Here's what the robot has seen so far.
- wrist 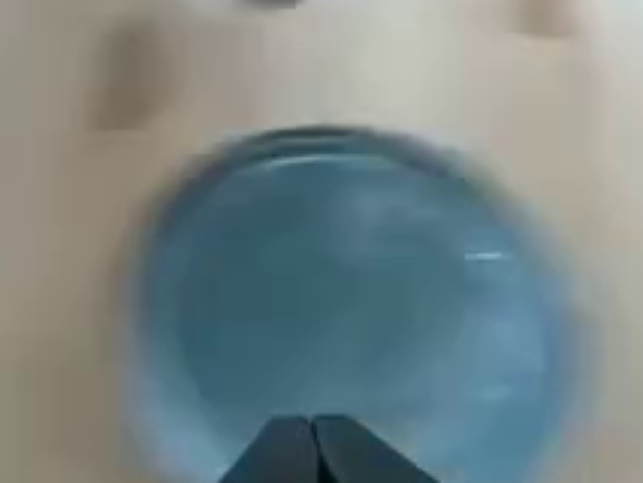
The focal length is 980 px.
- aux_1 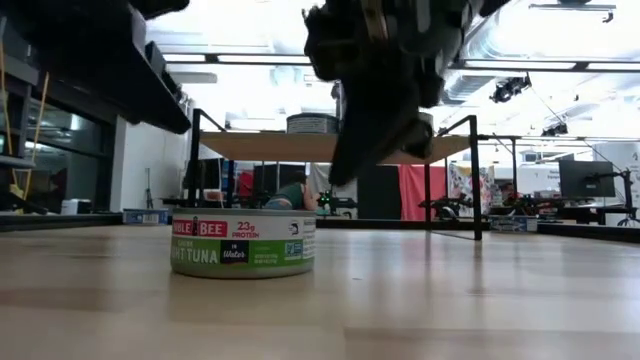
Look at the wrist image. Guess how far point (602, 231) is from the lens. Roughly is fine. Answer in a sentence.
I'd say 244 mm.

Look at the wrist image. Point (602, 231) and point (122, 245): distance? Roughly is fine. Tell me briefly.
Roughly 115 mm in a straight line.

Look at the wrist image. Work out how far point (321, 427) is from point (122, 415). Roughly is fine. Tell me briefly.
roughly 107 mm

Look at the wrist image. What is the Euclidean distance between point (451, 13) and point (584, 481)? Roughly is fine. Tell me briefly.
Roughly 130 mm in a straight line.

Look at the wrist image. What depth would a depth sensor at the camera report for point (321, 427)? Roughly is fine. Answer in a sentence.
The depth is 102 mm.

